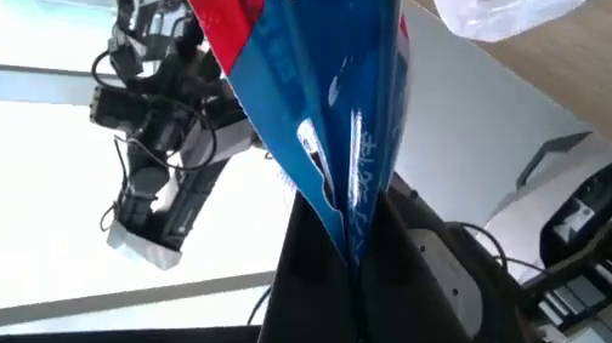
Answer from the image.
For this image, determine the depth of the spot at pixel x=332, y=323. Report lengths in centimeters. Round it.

The spot at pixel x=332, y=323 sits about 8cm away.

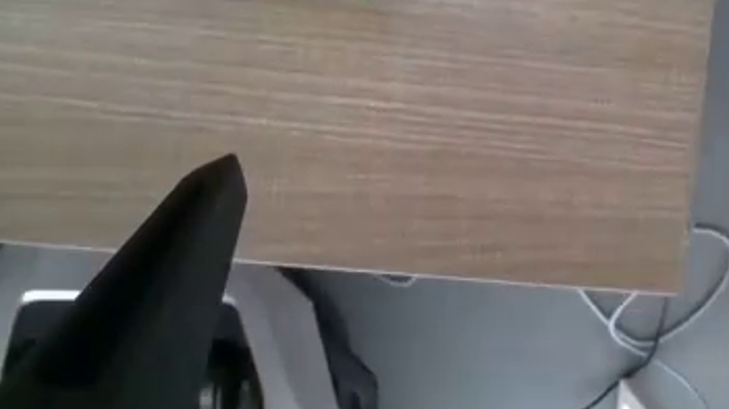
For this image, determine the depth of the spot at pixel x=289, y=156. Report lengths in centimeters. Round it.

The spot at pixel x=289, y=156 sits about 29cm away.

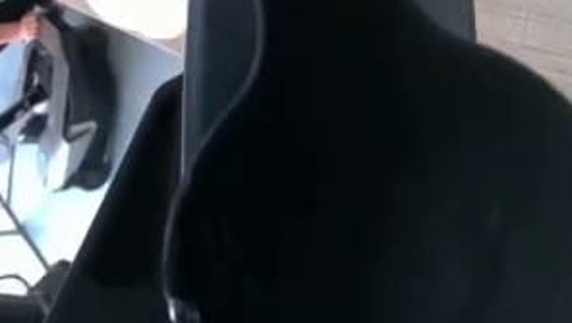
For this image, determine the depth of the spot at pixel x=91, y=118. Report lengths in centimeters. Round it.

The spot at pixel x=91, y=118 sits about 209cm away.

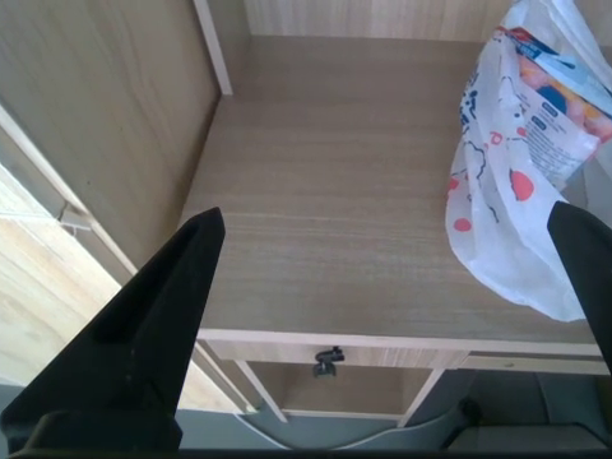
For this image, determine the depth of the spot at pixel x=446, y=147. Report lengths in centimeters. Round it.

The spot at pixel x=446, y=147 sits about 48cm away.

